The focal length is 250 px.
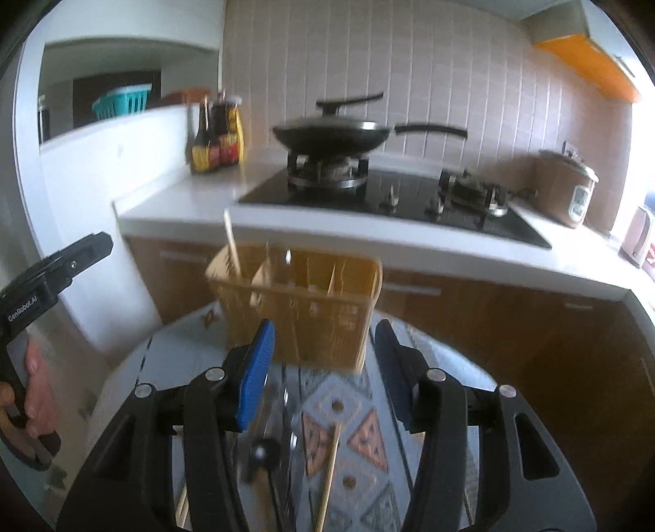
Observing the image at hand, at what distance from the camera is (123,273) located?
0.529 meters

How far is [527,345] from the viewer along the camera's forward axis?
48.9cm

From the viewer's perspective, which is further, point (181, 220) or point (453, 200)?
point (453, 200)

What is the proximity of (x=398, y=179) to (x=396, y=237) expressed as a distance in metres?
0.372

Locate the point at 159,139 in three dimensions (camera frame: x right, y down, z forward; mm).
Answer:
(-504, -382, 567)

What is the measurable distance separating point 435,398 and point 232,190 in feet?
2.072

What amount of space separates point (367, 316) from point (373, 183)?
1.591 ft

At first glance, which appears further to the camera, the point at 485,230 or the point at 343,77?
the point at 343,77

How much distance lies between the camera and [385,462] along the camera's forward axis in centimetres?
21.6

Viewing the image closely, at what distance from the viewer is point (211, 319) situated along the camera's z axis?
385 millimetres

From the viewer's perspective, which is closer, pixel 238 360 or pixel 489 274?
pixel 238 360

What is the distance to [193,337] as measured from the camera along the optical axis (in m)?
0.352

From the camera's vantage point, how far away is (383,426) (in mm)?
253

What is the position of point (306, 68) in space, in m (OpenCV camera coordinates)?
(-0.071, -0.719, 0.705)

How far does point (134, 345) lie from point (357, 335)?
0.711 meters

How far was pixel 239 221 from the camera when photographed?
43.2 centimetres

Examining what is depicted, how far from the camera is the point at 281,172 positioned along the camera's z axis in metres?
0.709

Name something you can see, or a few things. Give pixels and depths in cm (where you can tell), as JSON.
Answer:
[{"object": "wok", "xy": [330, 133], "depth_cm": 48.9}, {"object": "loose chopstick", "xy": [330, 471], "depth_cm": 20.9}, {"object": "rice cooker", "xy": [567, 192]}, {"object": "patterned tablecloth", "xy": [352, 450], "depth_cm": 23.0}, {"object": "spoon handle", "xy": [289, 257], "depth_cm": 30.4}, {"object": "yellow utensil basket", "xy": [299, 305], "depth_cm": 24.7}]
